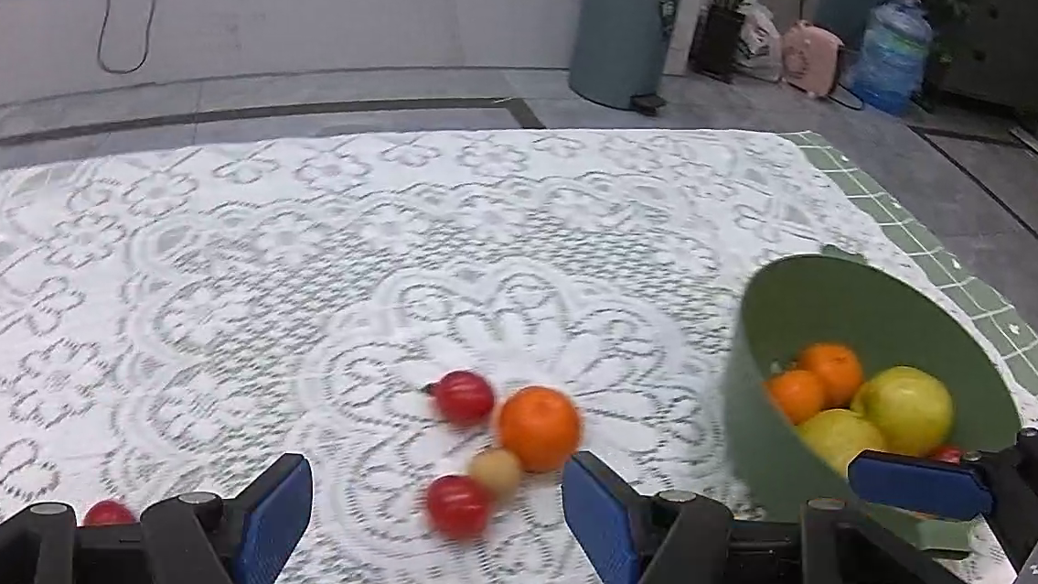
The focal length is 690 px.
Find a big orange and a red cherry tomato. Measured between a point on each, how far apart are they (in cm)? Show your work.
Big orange: pixel (536, 418), depth ≈ 32.9 cm
Red cherry tomato: pixel (460, 509), depth ≈ 29.9 cm
Gap in the image plane ≈ 5.3 cm
Depth gap = 32.9 - 29.9 = 3.0 cm
Straight-line distance = √(gap in the image plane² + depth gap²) = √(5.3² + 3.0²) = 6.1 cm
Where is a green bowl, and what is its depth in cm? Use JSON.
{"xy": [800, 298], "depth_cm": 38.4}
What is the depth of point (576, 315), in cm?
44.3
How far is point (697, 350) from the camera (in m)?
0.42
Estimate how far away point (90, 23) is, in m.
1.43
